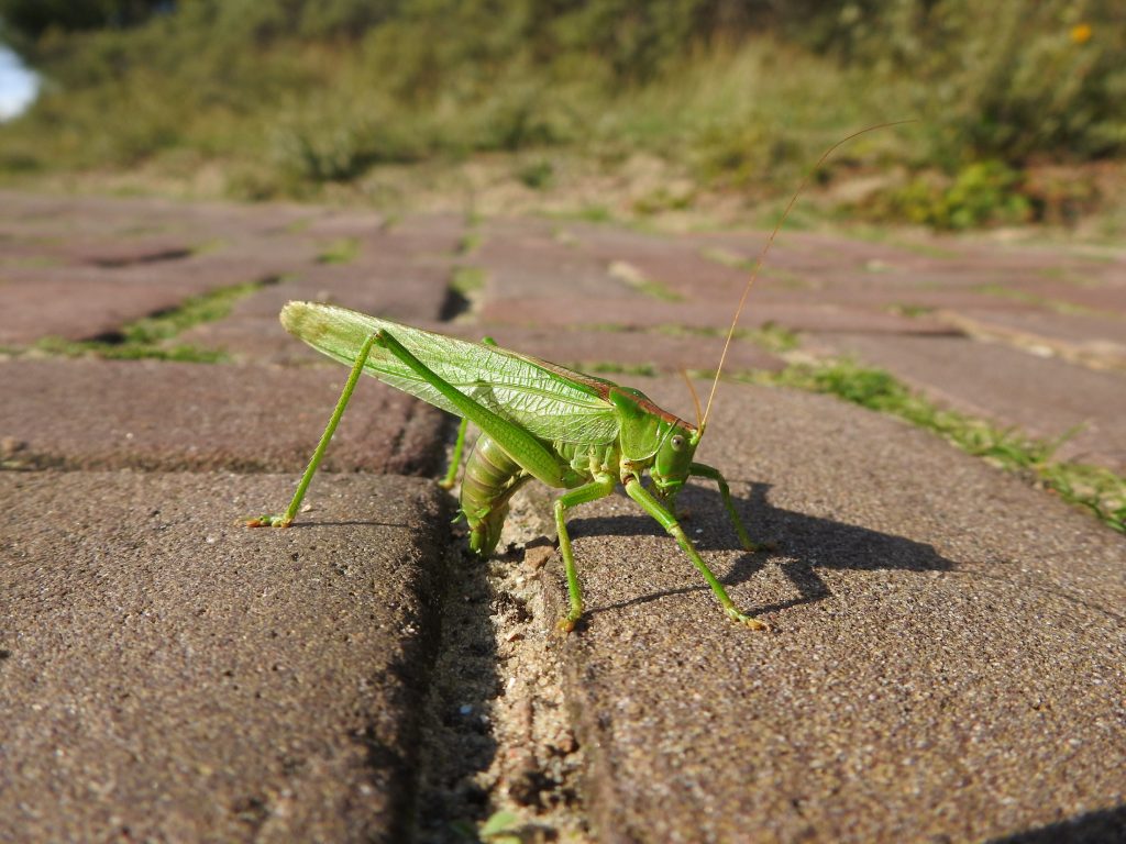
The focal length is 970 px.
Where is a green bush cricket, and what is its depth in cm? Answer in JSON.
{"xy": [532, 424], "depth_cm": 9.8}
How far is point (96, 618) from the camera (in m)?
0.070
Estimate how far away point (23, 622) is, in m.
0.070
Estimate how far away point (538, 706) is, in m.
0.070
